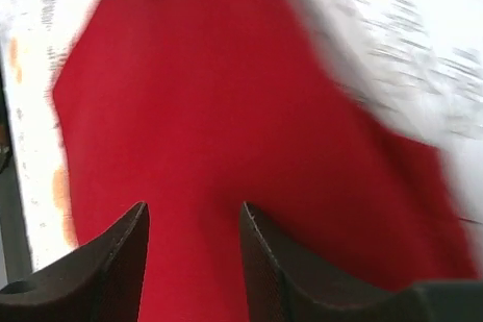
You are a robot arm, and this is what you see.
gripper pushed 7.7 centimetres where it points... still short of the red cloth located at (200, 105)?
no
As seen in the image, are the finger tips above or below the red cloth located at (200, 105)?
below
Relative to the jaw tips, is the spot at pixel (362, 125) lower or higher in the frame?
higher
